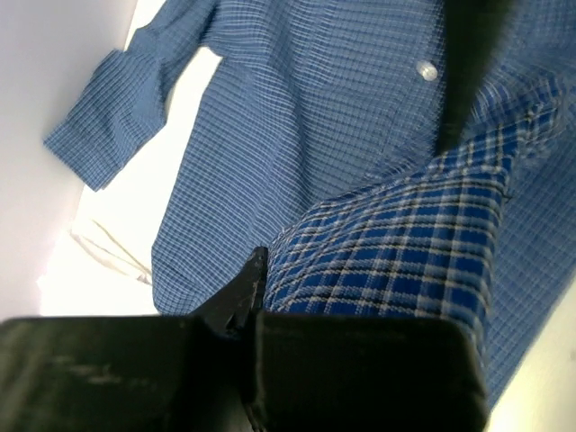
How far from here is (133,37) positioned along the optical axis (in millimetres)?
515

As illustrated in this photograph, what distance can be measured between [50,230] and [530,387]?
668mm

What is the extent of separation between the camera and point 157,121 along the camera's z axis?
1.612ft

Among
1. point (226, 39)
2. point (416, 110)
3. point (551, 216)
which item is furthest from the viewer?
point (226, 39)

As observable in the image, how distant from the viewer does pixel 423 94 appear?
319mm

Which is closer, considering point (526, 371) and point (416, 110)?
point (526, 371)

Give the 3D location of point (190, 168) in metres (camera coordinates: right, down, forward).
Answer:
(-0.121, -0.063, 0.438)

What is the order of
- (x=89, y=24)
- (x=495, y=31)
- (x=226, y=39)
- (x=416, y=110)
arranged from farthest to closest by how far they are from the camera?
(x=89, y=24) > (x=226, y=39) > (x=416, y=110) > (x=495, y=31)

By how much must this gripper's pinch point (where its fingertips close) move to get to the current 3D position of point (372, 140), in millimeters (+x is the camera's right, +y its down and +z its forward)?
(87, -93, 193)

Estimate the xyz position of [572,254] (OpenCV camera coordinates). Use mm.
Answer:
(210, 26, 258)

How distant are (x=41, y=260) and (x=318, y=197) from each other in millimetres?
506

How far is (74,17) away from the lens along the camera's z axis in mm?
482

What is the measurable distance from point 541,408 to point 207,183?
1.276 ft

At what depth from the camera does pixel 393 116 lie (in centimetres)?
33.2

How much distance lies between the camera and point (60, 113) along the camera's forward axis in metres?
0.519

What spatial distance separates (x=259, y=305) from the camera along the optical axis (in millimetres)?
87

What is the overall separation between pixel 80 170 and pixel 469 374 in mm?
621

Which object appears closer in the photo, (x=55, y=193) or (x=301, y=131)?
(x=301, y=131)

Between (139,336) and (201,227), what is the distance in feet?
1.359

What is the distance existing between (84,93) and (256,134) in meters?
0.287

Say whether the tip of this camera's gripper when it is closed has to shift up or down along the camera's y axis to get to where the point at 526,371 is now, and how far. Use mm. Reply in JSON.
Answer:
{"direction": "down", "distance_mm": 104}

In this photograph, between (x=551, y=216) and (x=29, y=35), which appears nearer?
(x=551, y=216)

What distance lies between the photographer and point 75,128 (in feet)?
1.708

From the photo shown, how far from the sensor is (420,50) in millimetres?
323

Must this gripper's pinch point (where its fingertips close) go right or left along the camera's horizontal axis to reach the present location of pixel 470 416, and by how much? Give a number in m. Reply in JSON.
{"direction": "right", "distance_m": 0.021}

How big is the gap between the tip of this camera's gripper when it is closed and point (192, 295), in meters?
0.315

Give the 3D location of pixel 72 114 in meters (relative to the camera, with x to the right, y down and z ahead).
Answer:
(-0.316, -0.153, 0.513)
